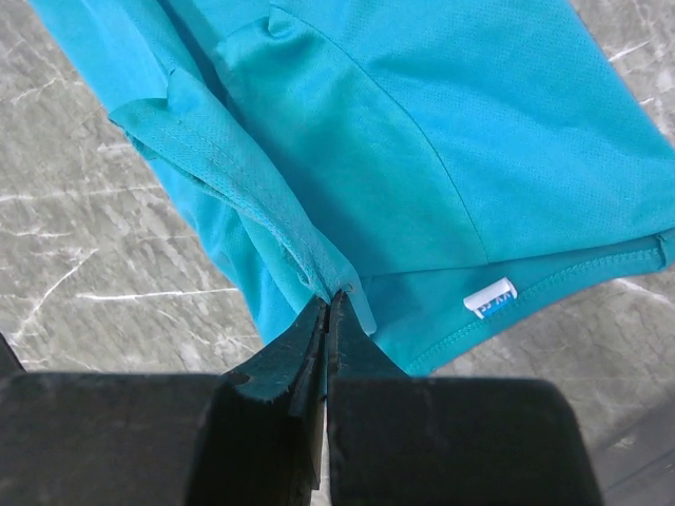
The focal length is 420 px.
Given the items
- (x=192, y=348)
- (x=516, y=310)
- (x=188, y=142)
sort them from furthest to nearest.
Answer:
(x=192, y=348) > (x=516, y=310) > (x=188, y=142)

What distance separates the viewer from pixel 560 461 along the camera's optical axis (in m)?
0.03

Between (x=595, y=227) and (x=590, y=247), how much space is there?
12 millimetres

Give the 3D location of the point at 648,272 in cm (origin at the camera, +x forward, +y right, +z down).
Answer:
(20.3, 14.9, 1.1)

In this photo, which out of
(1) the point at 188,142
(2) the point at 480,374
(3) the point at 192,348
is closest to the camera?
(1) the point at 188,142

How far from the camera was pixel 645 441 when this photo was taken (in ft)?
0.74

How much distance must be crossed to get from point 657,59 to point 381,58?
125mm

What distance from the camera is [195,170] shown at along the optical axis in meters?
0.15

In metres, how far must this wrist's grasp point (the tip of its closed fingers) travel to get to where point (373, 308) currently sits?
0.10

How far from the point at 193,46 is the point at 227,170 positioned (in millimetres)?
126

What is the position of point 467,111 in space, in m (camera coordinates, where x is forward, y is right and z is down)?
(0.205, 0.061, -0.069)

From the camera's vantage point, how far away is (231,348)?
29.2 cm

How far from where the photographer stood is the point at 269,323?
252 mm

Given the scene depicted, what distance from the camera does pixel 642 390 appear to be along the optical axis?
22.1 centimetres

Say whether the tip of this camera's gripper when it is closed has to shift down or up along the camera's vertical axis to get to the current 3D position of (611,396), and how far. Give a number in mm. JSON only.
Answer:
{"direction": "down", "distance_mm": 62}

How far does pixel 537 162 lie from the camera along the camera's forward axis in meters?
0.20

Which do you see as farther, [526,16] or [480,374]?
[480,374]

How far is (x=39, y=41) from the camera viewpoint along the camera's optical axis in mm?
274

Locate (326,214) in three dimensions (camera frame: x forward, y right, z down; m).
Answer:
(0.238, -0.011, -0.021)

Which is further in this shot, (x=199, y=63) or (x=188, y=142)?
(x=199, y=63)

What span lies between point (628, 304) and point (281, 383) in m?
0.21

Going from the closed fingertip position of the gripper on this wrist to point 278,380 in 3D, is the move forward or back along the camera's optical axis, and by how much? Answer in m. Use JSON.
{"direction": "back", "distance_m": 0.075}

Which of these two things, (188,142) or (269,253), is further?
(269,253)

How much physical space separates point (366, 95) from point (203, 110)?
0.286 feet

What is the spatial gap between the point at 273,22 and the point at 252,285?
0.476 ft

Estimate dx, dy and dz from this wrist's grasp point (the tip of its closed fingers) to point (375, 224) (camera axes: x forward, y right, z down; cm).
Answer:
(8.3, 2.2, -3.3)

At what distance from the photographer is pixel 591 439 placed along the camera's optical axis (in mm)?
236
